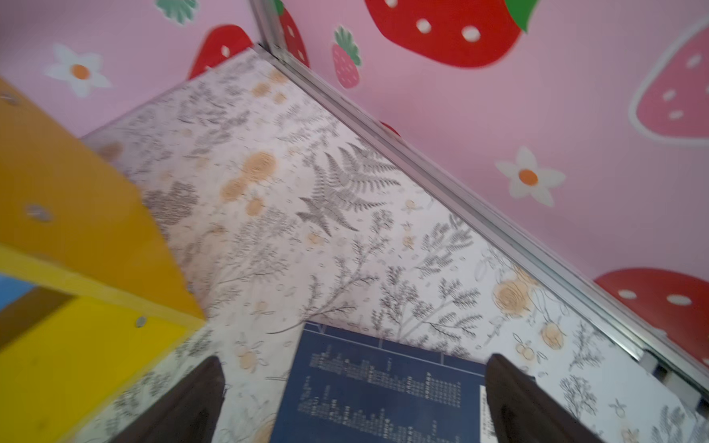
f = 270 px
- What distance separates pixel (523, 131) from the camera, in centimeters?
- Close to 23.3 centimeters.
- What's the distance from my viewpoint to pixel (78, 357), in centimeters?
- About 23.0 centimeters from the camera.
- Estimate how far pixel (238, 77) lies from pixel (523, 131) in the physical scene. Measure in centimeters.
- Just about 40.4 centimeters.
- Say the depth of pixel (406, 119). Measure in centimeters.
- The depth is 34.7 centimeters.
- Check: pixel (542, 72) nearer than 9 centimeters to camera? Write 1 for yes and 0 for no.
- 0
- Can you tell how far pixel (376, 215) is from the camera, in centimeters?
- The depth is 28.6 centimeters.
